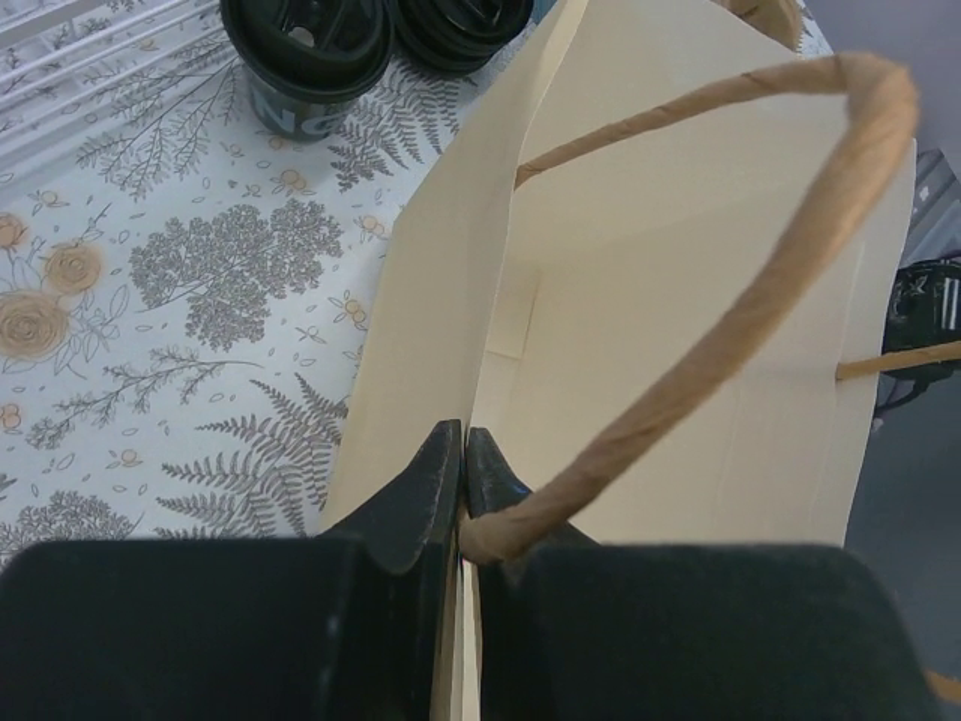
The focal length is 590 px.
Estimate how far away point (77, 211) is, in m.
0.348
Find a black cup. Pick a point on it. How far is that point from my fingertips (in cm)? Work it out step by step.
Where the fingertips would meet: at (463, 437), depth ≈ 14.9 cm
Black cup: at (316, 53), depth ≈ 29.5 cm
Forward = object depth - fingertip depth = 29.5 - 14.9 = 14.6 cm
Right of the fingertips ≈ -7.6 cm
Down from the fingertips ≈ -17.6 cm
Distance = √(forward² + right² + down²) = √(14.6² + (-7.6)² + (-17.6)²) = 24.1 cm
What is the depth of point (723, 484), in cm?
30.4
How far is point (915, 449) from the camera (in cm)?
59.9
